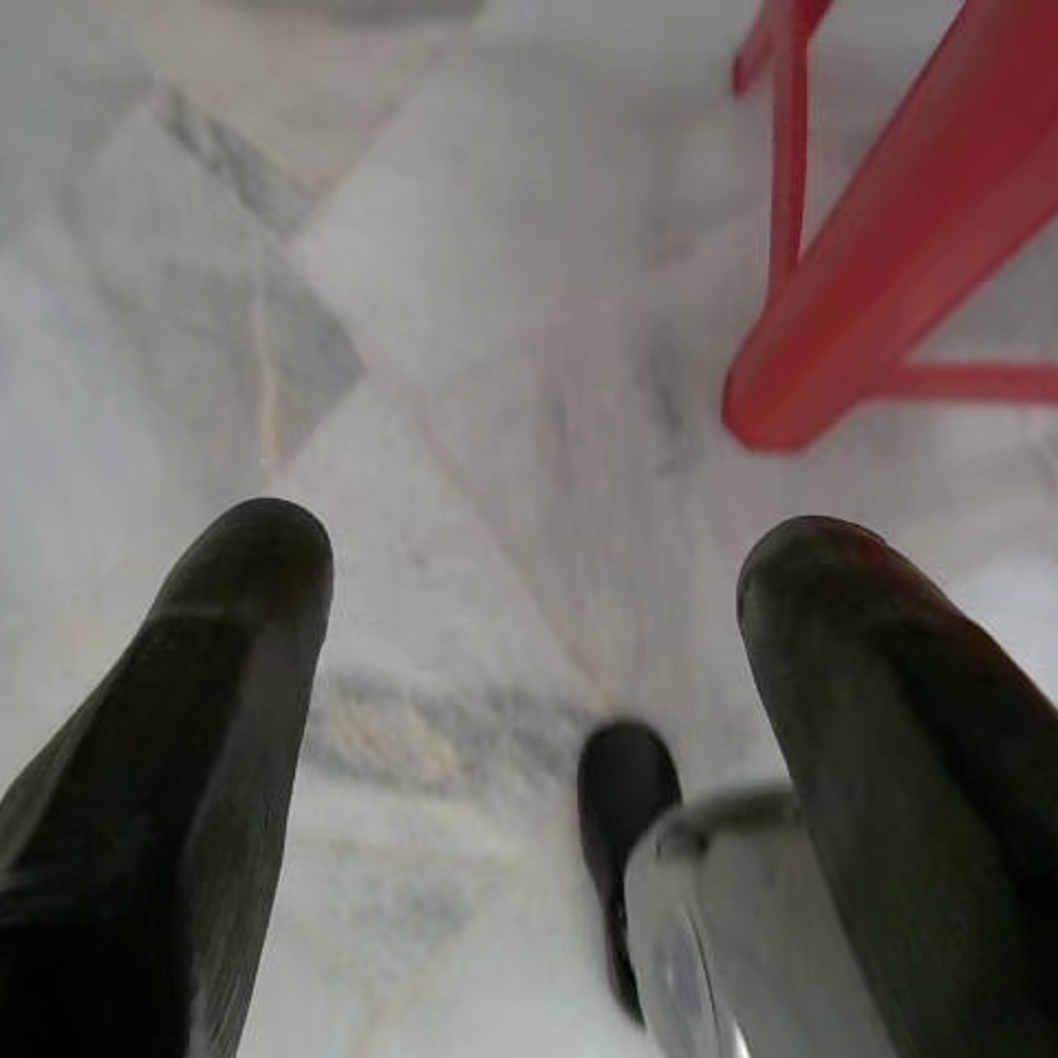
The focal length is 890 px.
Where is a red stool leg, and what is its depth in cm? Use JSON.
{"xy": [1037, 89], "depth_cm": 30.1}
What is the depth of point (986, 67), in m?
0.316
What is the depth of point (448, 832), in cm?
60.2
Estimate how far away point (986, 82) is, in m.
0.318
